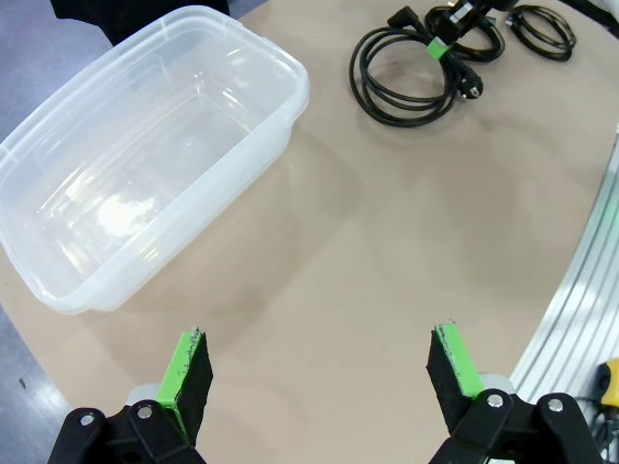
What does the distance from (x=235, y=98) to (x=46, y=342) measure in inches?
14.61

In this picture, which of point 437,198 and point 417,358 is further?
point 437,198

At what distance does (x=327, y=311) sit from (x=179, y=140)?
265mm

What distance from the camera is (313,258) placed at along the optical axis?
424mm

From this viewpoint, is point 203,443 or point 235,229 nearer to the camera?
point 203,443

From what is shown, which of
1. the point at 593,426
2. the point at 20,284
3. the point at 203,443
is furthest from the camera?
the point at 593,426

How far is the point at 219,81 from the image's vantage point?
47.9cm

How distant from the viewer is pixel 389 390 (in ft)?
1.241

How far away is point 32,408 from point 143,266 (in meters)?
1.317

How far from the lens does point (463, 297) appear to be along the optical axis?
0.419 metres

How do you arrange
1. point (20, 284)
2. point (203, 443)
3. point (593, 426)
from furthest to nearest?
point (593, 426)
point (20, 284)
point (203, 443)

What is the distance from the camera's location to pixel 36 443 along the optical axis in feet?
3.523

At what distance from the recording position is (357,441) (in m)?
0.358

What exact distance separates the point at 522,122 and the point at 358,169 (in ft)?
0.918

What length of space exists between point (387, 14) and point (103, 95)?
0.457m

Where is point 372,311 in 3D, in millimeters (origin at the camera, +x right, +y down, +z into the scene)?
(65, 83, 408)

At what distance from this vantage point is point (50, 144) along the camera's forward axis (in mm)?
375

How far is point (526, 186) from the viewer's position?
0.480 m

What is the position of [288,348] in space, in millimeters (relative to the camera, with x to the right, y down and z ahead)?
(-21, 116, 388)

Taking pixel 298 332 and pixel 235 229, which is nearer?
pixel 298 332

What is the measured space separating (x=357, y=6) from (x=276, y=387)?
581 millimetres

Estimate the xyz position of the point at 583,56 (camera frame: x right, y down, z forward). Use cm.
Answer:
(55.1, -35.4, 61.3)

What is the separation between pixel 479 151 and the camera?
19.46 inches
